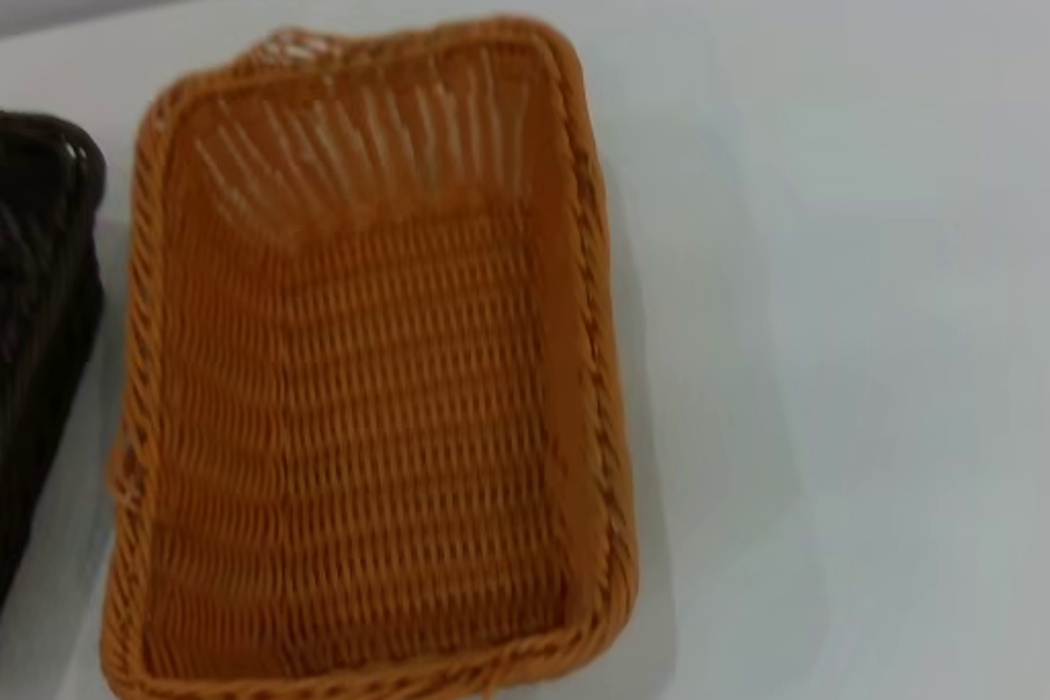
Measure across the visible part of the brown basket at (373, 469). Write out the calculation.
Real size ≈ 19.7 cm
Edges: (128, 386), (614, 361)
Size in pixels = √((614 - 128)² + (386 - 361)²) = 487 px
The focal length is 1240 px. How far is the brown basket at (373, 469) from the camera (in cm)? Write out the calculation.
Distance = focal length × real size / size in pixels = 1240 × 19.7 / 487 = 50.2 cm
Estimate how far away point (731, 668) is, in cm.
49.7
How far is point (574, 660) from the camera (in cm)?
40.9
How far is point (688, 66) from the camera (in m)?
0.628
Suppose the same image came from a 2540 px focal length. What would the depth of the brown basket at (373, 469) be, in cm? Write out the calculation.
Distance = focal length × real size / size in pixels = 2540 × 19.7 / 487 = 102.7 cm
